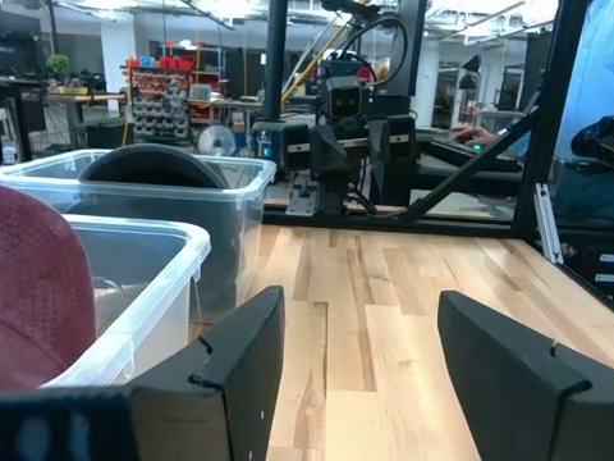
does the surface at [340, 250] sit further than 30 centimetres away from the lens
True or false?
True

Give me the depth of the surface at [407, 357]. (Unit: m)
0.417 metres

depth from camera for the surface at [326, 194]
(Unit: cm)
77.5 centimetres

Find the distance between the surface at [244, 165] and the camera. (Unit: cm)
54.8 centimetres

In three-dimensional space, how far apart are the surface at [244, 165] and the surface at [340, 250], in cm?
22.6 centimetres

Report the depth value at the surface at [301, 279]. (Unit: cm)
57.2 centimetres

